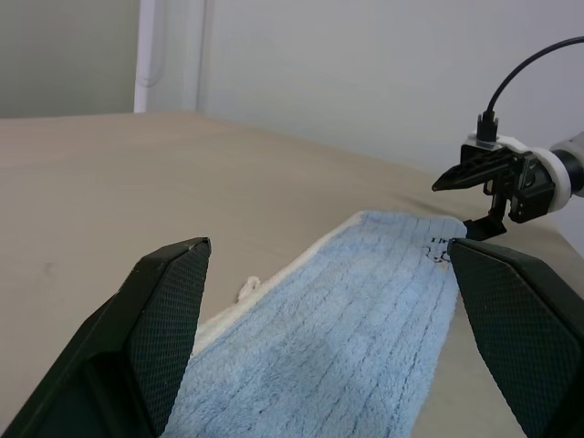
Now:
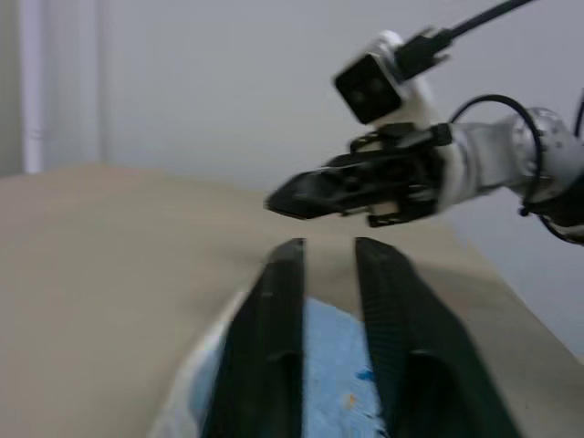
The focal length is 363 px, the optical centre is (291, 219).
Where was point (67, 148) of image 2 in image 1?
[169, 95]
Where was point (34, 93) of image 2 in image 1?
[147, 42]
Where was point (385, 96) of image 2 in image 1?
moved
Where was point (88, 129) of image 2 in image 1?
[188, 79]
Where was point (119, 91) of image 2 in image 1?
[219, 44]
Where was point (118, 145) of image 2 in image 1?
[212, 97]
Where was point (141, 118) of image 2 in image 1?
[237, 72]
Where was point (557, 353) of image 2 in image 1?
out of view
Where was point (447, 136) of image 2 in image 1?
moved
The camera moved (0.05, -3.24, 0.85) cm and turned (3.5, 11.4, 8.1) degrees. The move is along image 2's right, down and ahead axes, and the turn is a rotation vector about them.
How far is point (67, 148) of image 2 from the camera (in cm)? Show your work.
Match in image 1: (169, 95)
Lens distortion: small
Without the rotation = (169, 95) rotated by (-3.5, -11.4, -8.1) degrees = (68, 134)
Shift in y = 134 - 148 = -14 px
Pixels from centre = 134 - 219 = -85 px
Depth = (focal length * move down - pixels from centre * move ahead) / shift = (363 * (-3.24) - (-85) * 0.85) / (-14) = (-1176.12 - (-72.25)) / (-14) = -1103.87 / (-14) = 78.8 cm
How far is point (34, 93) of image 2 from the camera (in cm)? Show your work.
Match in image 1: (147, 42)
Lens distortion: small
Without the rotation = (147, 42) rotated by (-3.5, -11.4, -8.1) degrees = (35, 79)
Shift in y = 79 - 93 = -14 px
Pixels from centre = 79 - 219 = -140 px
Depth = (focal length * move down - pixels from centre * move ahead) / shift = (363 * (-3.24) - (-140) * 0.85) / (-14) = (-1176.12 - (-119)) / (-14) = -1057.12 / (-14) = 75.5 cm
